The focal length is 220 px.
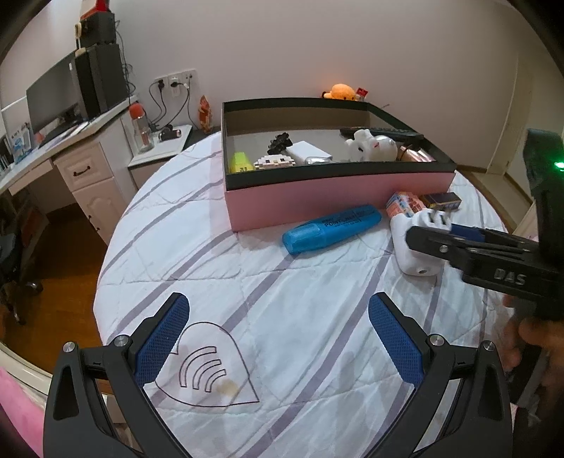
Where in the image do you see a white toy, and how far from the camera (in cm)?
[370, 146], 22.8 cm

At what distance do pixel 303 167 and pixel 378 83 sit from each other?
1.50 meters

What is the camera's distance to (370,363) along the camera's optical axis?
11.4 cm

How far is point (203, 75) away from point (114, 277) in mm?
1221

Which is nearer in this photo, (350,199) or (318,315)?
(318,315)

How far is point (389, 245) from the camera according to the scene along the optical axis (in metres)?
0.18

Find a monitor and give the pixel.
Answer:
(53, 95)

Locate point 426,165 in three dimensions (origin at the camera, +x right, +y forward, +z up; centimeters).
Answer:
(16.3, 18.7, 7.2)

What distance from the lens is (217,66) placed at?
2.977 feet

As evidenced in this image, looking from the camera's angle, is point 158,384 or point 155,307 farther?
point 155,307

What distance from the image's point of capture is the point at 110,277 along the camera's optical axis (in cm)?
15.3

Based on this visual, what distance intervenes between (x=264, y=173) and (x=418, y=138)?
8.94 inches

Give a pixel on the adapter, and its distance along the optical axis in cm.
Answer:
[412,257], 15.0 cm

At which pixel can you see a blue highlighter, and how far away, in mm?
(331, 229), 178 mm

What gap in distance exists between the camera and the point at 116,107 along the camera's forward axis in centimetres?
68.1

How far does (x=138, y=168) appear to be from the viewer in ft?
2.87

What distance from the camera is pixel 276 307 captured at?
0.14m

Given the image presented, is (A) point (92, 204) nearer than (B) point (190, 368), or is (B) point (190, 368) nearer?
(B) point (190, 368)

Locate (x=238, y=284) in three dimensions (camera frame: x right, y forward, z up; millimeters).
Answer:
(-28, 155, -39)

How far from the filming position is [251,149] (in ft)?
0.96

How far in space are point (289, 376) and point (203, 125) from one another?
4.093 feet
